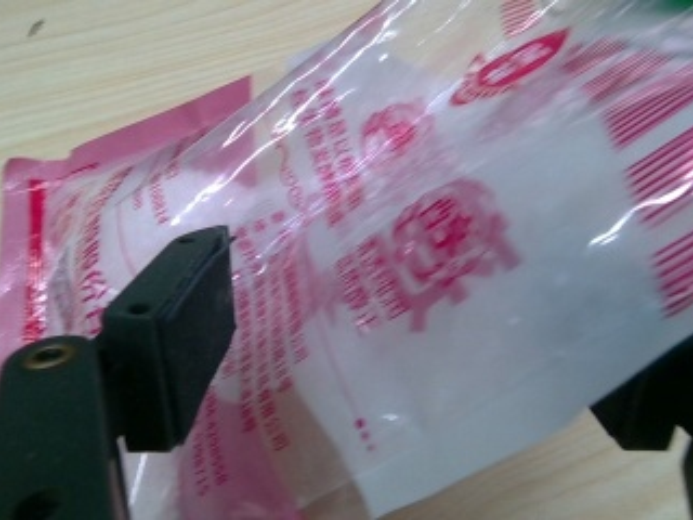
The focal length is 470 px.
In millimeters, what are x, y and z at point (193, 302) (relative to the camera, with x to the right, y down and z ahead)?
(-26, 7, 80)

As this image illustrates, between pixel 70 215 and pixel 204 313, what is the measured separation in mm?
126

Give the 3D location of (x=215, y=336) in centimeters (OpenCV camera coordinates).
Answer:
(-2.4, 1.4, 8.8)

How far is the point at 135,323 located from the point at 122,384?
10 millimetres

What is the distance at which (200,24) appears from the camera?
0.830 ft

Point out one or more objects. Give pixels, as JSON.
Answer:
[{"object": "bag", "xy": [458, 250]}]

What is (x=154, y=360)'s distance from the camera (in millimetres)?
71

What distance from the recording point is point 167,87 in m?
0.226

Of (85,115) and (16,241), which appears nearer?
(16,241)

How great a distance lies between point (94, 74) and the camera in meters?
0.233

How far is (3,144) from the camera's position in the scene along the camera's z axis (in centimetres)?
20.9

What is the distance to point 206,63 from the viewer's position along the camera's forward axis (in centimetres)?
23.5

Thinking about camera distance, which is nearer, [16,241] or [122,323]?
[122,323]

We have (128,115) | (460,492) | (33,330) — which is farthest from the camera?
(128,115)

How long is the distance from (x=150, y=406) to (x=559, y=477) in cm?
11.6

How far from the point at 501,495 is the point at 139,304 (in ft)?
0.367

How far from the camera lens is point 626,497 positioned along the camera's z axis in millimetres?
130

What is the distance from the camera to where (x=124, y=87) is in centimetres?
22.7
